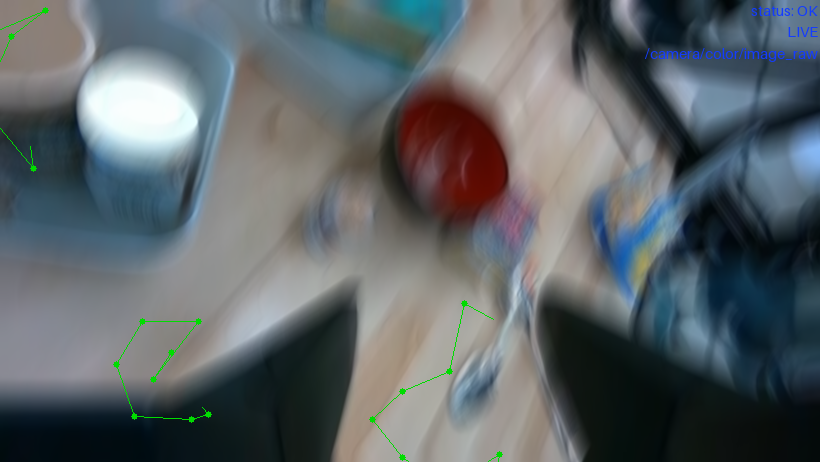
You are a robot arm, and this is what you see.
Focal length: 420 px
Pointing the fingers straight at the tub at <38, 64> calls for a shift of 157 millimetres to the left and 63 millimetres up.
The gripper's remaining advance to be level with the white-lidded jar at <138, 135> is 83 millimetres.
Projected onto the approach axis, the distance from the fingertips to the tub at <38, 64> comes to 77 millimetres.
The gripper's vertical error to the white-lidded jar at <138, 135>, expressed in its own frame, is 35 millimetres up.
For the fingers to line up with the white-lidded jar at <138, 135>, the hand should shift 128 millimetres to the left.
